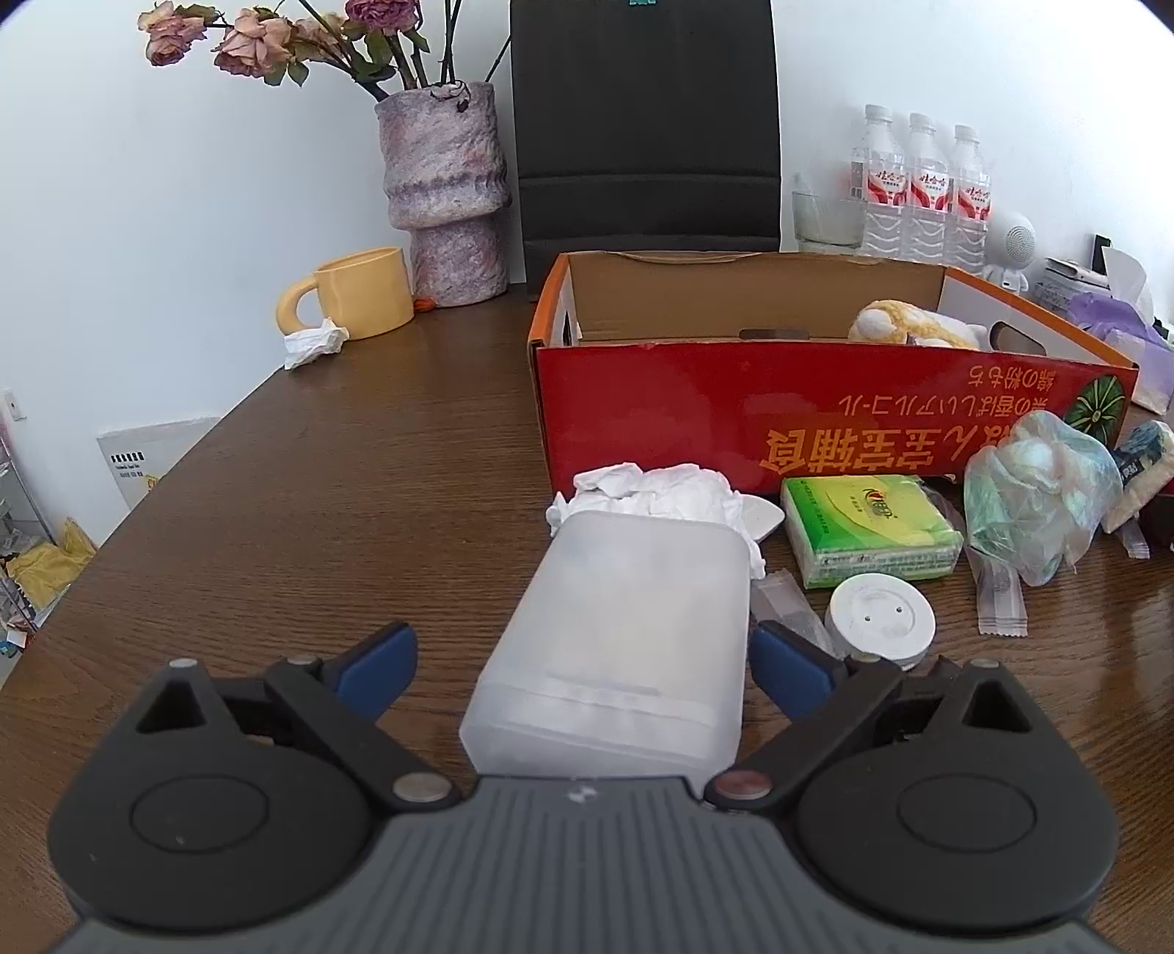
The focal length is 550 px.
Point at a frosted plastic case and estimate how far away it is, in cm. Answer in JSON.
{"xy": [617, 664], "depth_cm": 12.4}
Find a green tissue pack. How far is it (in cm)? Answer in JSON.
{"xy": [845, 525], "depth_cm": 18.8}
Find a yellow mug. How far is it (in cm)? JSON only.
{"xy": [365, 296], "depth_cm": 47.8}
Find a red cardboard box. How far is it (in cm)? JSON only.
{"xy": [654, 365], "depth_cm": 19.2}
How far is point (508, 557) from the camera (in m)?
0.223
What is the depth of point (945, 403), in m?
0.196
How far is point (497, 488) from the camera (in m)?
0.264
